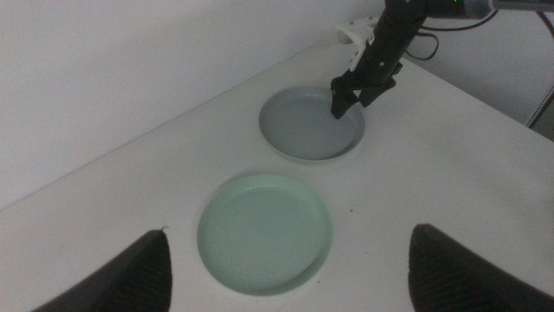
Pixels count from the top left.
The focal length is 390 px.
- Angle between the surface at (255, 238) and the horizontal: 3°
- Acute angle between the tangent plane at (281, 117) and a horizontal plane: 2°
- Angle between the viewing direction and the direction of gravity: 42°
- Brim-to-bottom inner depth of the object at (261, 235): 1.5 cm
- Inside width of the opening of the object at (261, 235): 17.6 cm
